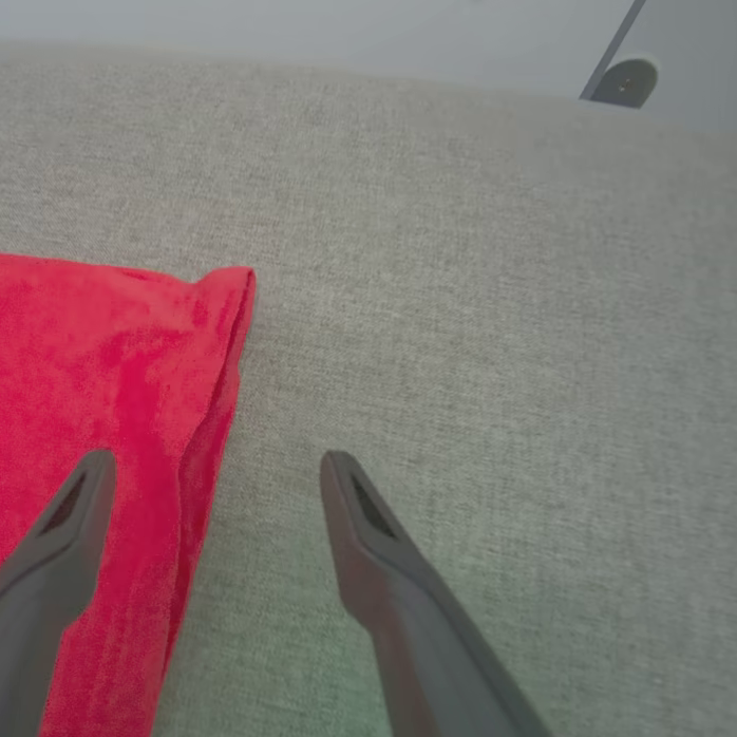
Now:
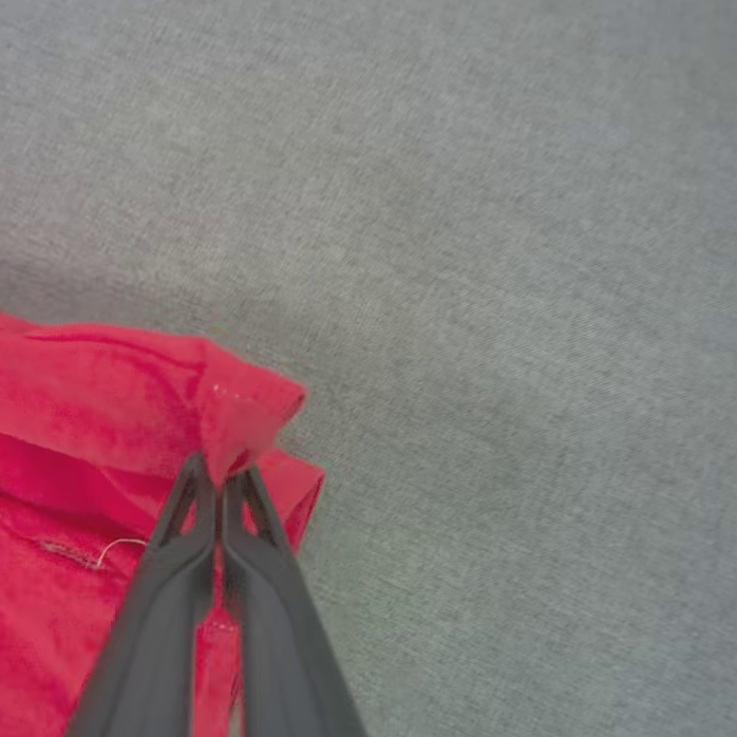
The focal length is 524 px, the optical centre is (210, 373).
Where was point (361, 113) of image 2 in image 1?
[157, 222]
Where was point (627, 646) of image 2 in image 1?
[584, 724]
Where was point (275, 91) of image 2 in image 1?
[74, 217]
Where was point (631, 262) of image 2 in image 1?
[439, 300]
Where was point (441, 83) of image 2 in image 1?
[227, 188]
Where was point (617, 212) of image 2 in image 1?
[412, 261]
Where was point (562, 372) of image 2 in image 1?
[403, 415]
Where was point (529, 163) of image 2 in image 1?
[320, 235]
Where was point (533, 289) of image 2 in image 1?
[352, 342]
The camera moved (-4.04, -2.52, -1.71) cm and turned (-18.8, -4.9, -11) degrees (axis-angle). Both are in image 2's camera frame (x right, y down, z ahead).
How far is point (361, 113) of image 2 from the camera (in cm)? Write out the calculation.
Same point in image 1: (157, 222)
Lens distortion: small
Without the rotation = (157, 222) rotated by (18.8, 4.9, 11) degrees = (250, 5)
Shift in x = 250 - 361 = -111 px
Pixels from centre = 250 - 210 = 40 px
Depth = (focal length × move right - pixels from centre × move ahead) / shift = (524 × (-4.04) - 40 × (-1.71)) / (-111) = (-2116.96 - (-68.4)) / (-111) = -2048.56 / (-111) = 18.5 cm
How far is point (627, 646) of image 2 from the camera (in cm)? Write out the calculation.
Same point in image 1: (584, 724)
Lens distortion: too large to triangulate
Depth by eye ≈ 15.7 cm
